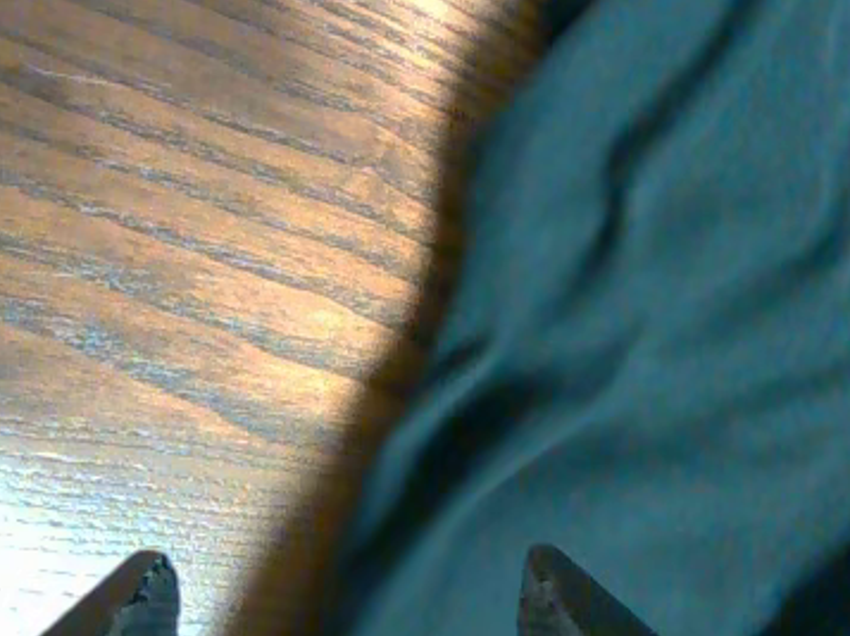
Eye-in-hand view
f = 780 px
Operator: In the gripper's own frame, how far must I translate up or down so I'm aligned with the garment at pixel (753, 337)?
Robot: Down 4.8 centimetres.
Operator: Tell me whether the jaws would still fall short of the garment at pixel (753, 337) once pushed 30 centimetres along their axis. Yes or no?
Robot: No.
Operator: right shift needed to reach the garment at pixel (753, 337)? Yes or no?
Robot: Yes.
